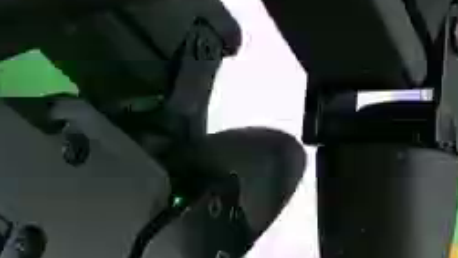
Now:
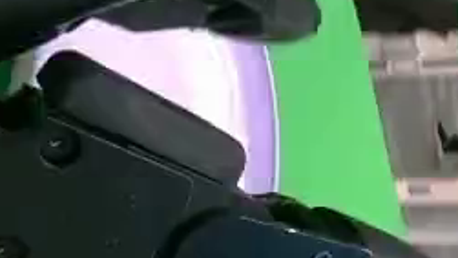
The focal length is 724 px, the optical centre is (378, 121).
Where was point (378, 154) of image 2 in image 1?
out of view
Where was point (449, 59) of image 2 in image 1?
out of view
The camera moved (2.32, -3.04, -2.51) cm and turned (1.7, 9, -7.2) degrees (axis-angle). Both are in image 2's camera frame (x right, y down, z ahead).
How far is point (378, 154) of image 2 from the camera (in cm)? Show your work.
Match in image 1: out of view, so can't triangulate
Depth by eye ≈ 72.6 cm
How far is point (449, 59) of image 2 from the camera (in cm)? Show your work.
Match in image 1: out of view, so can't triangulate
Depth by eye ≈ 122.2 cm
